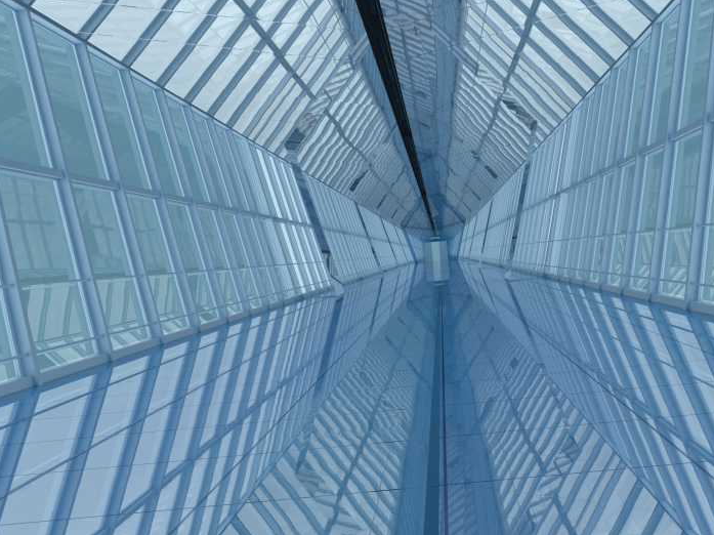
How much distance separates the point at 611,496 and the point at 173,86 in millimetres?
14979

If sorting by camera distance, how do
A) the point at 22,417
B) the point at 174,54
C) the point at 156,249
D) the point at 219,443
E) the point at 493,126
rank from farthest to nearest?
the point at 156,249, the point at 493,126, the point at 174,54, the point at 22,417, the point at 219,443

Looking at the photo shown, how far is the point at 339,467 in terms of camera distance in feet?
14.8

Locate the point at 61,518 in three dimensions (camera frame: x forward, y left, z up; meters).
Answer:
(4.17, 1.18, -0.93)

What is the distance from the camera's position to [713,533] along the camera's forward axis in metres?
3.04

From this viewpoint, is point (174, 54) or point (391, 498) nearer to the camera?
point (391, 498)

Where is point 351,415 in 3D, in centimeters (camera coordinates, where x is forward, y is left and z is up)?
(590, 2, -83)

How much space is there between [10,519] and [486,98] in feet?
50.0

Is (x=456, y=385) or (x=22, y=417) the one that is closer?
(x=456, y=385)

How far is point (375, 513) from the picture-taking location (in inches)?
145

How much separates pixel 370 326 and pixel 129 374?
165 inches

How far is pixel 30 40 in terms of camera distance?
11595 millimetres

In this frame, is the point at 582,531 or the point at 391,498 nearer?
the point at 582,531

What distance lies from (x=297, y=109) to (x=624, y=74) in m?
16.9

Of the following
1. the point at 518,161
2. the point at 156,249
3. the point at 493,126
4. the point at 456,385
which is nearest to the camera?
the point at 456,385

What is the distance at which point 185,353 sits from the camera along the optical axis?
1164 centimetres

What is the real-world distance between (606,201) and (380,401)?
78.5 ft

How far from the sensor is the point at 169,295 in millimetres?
28981

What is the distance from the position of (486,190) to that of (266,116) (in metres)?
35.5

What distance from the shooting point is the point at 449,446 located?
472 centimetres

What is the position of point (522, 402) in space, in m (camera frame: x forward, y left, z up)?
(5.73, -1.00, -0.76)

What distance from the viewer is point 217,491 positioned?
14.2 ft

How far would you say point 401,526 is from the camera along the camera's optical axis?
350 centimetres
